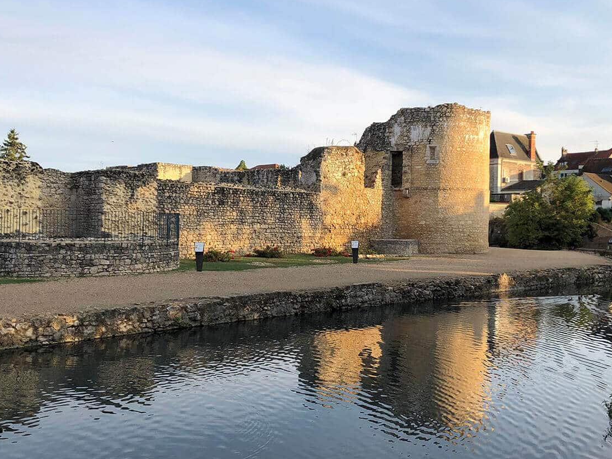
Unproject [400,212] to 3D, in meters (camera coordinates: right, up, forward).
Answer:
(4.25, 0.75, 28.33)

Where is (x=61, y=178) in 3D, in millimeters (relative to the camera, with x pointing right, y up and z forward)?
(-7156, 1481, 18760)

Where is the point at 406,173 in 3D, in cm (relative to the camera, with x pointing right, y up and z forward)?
(445, 244, 2786)

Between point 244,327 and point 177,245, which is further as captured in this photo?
point 177,245

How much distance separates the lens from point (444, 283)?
17.8 m

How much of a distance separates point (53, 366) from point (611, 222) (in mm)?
42365

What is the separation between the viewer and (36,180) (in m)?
18.2

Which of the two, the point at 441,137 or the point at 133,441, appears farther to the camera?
the point at 441,137

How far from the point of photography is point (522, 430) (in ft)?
24.7

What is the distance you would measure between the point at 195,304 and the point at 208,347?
4.49ft

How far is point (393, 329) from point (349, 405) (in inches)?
196

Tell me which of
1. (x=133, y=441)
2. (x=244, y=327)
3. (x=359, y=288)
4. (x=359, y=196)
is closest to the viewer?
(x=133, y=441)

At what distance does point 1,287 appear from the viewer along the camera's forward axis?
12.8 meters

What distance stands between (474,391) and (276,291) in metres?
5.85

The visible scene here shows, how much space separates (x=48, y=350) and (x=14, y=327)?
0.63 meters

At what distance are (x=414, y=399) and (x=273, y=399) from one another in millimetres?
1917

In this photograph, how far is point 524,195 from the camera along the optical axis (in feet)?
124

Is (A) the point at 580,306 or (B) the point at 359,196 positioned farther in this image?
(B) the point at 359,196

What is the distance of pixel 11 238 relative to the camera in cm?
1589

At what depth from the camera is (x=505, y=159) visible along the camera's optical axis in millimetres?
61034

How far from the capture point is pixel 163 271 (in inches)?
648

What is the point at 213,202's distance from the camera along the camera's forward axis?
2163cm

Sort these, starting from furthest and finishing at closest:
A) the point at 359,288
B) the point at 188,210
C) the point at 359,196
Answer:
the point at 359,196
the point at 188,210
the point at 359,288
